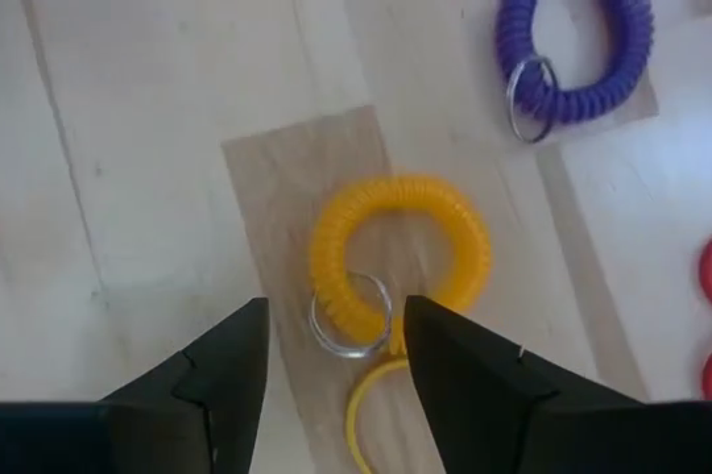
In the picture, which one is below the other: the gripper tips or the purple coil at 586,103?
In the picture, the gripper tips are below the purple coil at 586,103.
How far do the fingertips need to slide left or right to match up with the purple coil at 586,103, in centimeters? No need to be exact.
Estimate: 7 cm right.
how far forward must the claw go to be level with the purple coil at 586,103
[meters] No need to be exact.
0.03 m forward.
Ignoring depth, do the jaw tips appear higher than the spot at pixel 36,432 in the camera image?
Yes.
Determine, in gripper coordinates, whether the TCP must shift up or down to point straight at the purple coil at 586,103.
It's up in the gripper's frame.
